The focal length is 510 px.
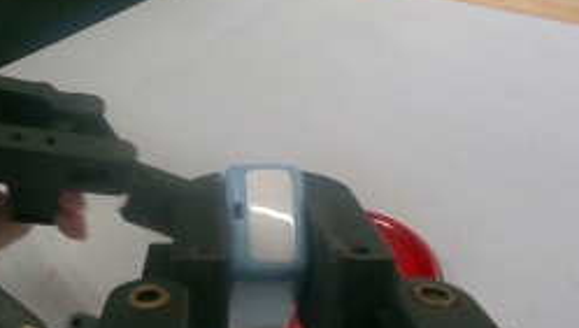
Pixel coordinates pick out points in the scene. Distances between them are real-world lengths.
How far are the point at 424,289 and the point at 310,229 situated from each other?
0.02 meters

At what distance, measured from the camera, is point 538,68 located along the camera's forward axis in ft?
1.16

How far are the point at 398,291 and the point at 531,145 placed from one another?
25.3cm

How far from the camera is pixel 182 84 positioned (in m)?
0.39

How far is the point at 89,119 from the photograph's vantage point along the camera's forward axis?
164 mm

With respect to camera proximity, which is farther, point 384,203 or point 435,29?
point 435,29

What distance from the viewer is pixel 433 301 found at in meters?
0.07

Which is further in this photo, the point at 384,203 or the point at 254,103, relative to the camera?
the point at 254,103

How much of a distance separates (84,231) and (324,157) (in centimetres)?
16.2

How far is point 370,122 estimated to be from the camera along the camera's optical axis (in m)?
0.33

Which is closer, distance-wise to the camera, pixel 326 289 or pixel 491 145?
pixel 326 289

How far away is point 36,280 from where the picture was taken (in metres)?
0.25

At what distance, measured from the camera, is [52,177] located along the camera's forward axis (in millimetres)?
154

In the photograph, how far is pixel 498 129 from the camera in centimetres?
31.1

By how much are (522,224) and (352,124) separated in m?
0.12

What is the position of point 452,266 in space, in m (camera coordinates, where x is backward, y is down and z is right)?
(-0.239, 0.046, 0.072)

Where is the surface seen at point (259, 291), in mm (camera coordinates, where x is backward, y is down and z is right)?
(-89, 23, -6)

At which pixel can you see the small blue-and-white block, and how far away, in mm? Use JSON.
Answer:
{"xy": [270, 224], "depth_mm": 90}
